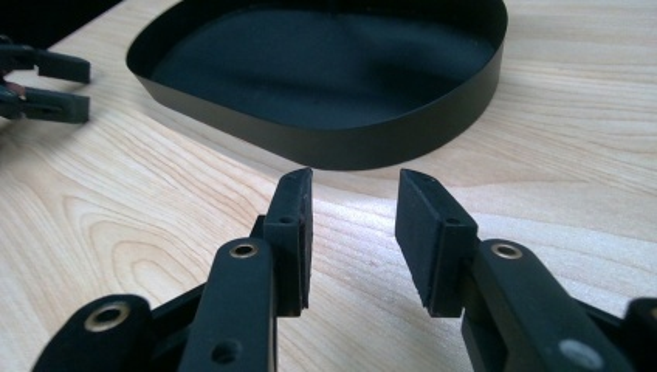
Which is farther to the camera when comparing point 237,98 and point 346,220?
point 237,98

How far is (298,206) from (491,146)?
4.62 inches

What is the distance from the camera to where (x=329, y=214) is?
0.523ft

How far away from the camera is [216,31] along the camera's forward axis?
0.321m

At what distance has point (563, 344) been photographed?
0.152 ft

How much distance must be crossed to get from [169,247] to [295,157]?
0.261ft

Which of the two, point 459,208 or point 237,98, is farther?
point 237,98

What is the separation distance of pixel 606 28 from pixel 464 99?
4.47 inches

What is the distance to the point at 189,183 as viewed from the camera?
19.9cm

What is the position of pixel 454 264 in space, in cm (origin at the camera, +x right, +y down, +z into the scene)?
(2.8, 1.8, 7.6)

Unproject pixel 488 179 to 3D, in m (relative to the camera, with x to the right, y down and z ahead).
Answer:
(0.071, -0.003, 0.148)

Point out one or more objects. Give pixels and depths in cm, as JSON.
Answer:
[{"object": "tray wall", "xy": [341, 146], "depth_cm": 15.6}]

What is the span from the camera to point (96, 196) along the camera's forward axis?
0.216 metres

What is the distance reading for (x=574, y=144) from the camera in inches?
5.79

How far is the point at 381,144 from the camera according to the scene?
0.502 feet

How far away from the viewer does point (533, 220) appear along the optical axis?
5.18 inches

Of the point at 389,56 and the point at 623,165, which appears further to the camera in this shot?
the point at 389,56

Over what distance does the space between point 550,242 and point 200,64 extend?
0.281 metres
